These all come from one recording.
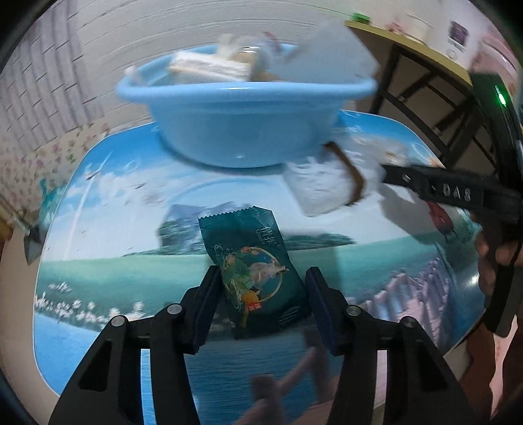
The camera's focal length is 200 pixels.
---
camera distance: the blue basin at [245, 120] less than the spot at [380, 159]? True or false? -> true
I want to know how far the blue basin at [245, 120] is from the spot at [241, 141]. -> 0.8 inches
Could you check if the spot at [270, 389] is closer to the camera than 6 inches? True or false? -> true
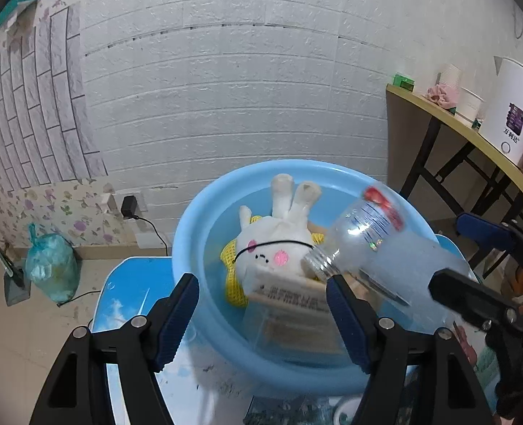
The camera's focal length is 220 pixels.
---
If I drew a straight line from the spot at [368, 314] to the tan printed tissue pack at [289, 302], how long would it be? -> 2.4 inches
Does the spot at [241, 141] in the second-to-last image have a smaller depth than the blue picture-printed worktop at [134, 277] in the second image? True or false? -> true
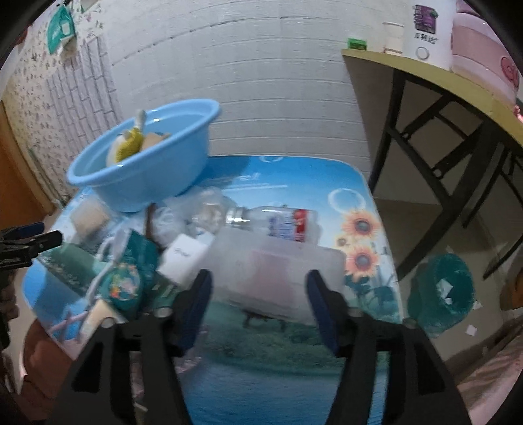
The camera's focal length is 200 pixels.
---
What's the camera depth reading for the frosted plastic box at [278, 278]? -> 5.5 inches
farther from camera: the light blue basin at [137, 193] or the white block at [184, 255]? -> the light blue basin
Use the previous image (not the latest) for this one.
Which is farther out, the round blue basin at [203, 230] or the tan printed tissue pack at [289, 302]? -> the round blue basin
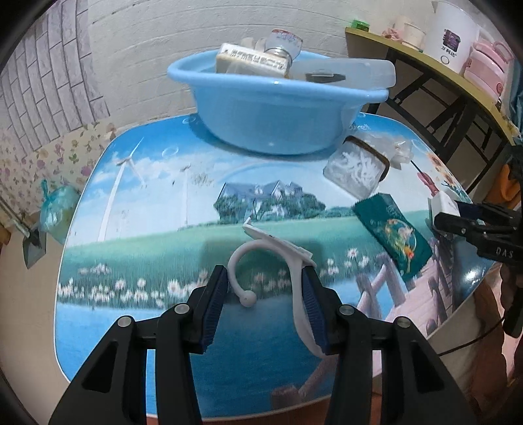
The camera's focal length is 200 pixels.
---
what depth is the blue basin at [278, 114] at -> 5.8 inches
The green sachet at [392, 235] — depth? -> 5.8 inches
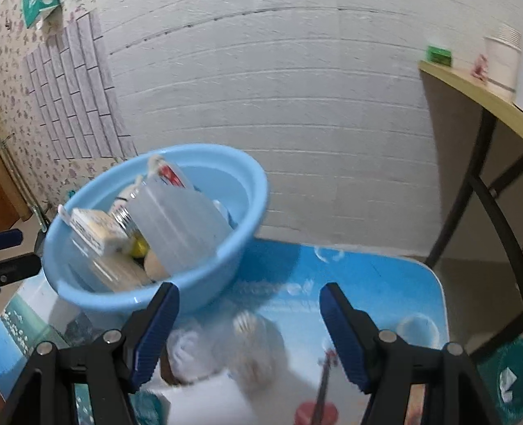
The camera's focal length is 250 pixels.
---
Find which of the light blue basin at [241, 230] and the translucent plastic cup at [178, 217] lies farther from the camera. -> the light blue basin
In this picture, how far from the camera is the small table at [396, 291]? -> 9.2 inches
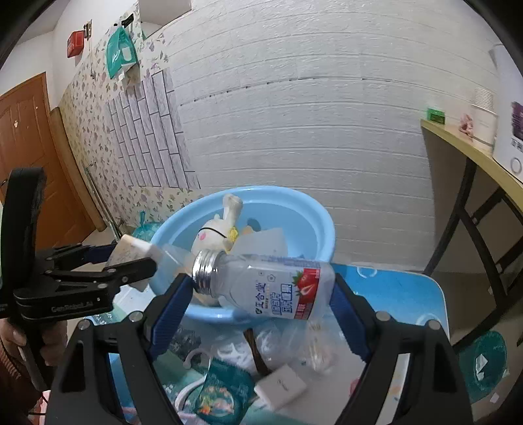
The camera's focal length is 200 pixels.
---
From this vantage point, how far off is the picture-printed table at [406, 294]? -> 8.8 inches
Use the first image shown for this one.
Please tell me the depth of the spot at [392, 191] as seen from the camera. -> 7.2 inches
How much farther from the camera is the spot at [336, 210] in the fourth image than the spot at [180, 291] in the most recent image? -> 3.0 inches
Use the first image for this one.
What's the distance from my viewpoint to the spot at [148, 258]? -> 5.2 inches
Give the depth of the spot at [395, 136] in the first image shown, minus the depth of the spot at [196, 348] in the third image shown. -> 5.1 inches
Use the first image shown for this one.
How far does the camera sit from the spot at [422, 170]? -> 4.5 inches
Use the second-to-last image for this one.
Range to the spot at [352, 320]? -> 3.2 inches
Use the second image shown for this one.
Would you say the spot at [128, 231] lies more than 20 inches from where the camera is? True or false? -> true
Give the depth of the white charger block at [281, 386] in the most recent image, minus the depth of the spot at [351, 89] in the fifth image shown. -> -15.3 inches
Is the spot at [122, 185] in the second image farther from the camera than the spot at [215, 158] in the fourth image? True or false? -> true
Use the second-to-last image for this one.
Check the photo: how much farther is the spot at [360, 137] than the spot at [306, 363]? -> 16.6 inches
